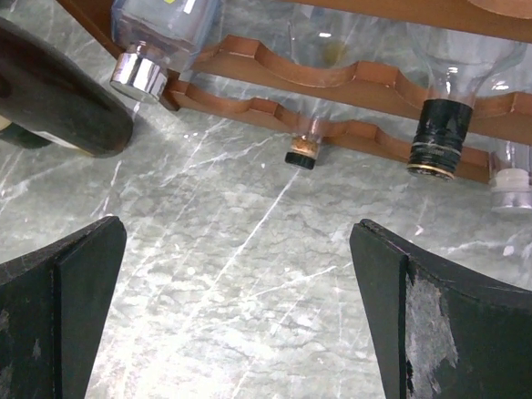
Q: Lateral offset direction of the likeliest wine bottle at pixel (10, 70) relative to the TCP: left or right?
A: Left.
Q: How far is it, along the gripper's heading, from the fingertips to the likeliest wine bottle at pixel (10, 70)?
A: I'd say 0.164 m.
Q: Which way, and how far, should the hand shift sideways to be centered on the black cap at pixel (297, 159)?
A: 0.047 m right.
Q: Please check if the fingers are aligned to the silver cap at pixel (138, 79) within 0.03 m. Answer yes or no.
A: no
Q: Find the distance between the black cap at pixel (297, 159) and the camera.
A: 0.368 m, roughly.
